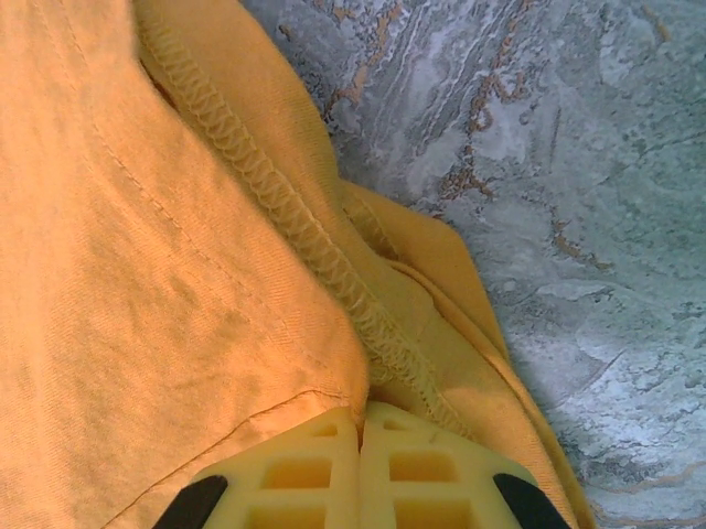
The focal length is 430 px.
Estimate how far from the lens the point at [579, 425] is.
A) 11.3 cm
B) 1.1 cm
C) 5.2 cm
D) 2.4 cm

A

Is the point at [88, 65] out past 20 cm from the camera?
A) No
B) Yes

A

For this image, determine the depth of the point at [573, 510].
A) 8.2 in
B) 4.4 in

B

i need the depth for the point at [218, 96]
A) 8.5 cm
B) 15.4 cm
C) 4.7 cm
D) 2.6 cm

A

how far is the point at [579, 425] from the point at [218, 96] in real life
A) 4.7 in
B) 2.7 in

A

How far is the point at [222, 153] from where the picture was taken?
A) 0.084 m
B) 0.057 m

A

